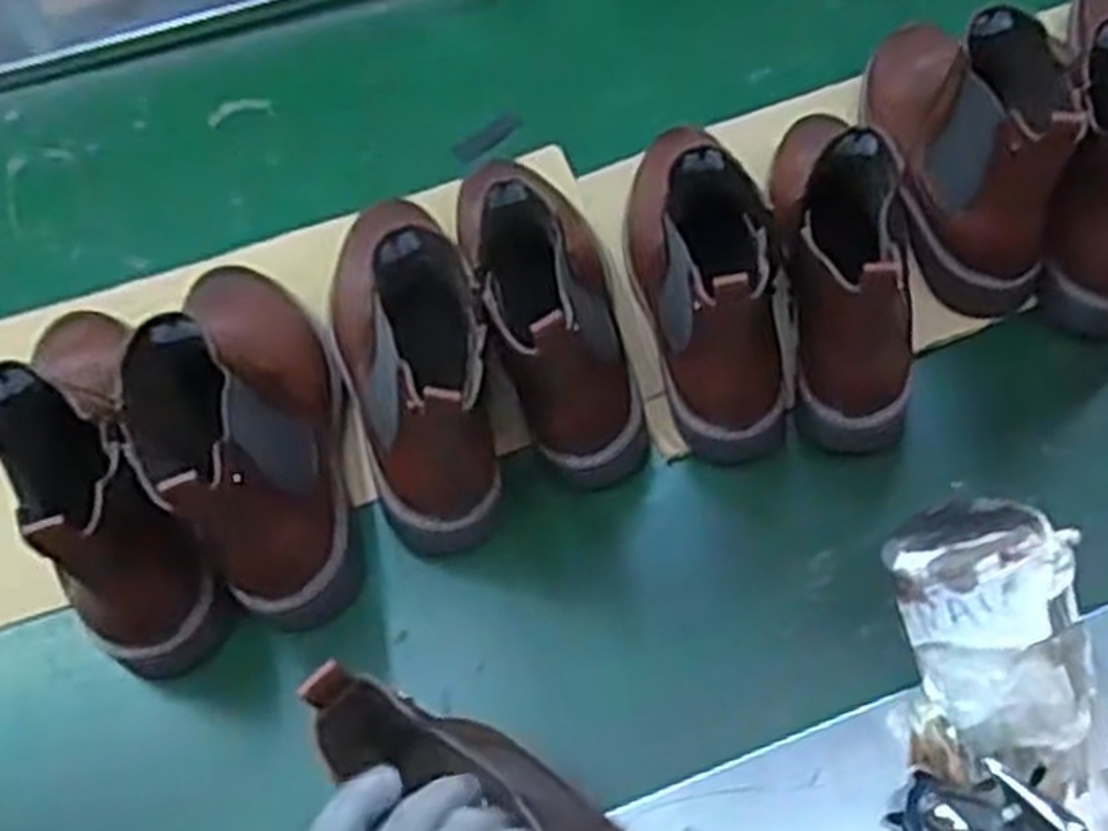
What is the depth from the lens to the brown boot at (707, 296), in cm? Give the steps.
Edge pixels: (672, 128), (751, 459)
True size parallel to the image plane ≈ 22.4 cm
Apparent size = sqrt((751 - 672)^2 + (459 - 128)^2) = 340 px
Focal length ≈ 1070 px
Distance = focal length * true size / apparent size = 1070 * 22.4 / 340 = 70.5 cm
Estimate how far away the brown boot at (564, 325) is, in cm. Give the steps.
Edge pixels: (500, 159), (612, 485)
True size parallel to the image plane ≈ 22.4 cm
Apparent size = sqrt((612 - 500)^2 + (485 - 159)^2) = 345 px
Distance = focal length * true size / apparent size = 1070 * 22.4 / 345 = 69.5 cm
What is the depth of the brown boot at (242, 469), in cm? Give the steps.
Edge pixels: (232, 264), (276, 625)
True size parallel to the image plane ≈ 22.6 cm
Apparent size = sqrt((276 - 232)^2 + (625 - 264)^2) = 364 px
Distance = focal length * true size / apparent size = 1070 * 22.6 / 364 = 66.4 cm
